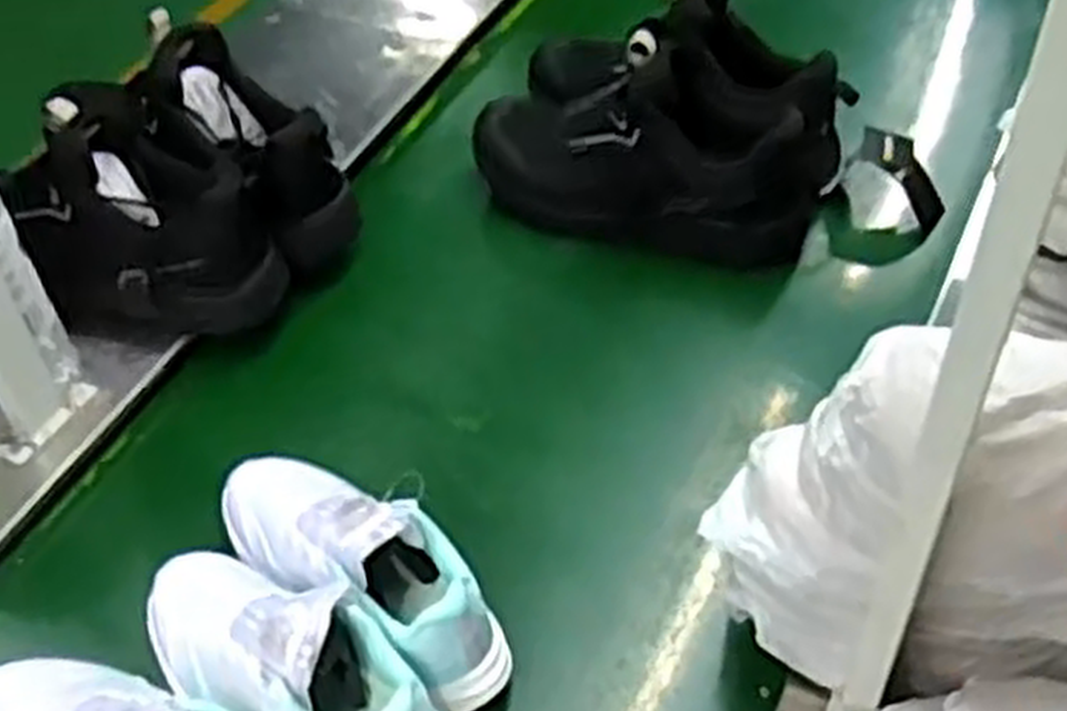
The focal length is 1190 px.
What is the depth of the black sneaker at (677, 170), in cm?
106.3
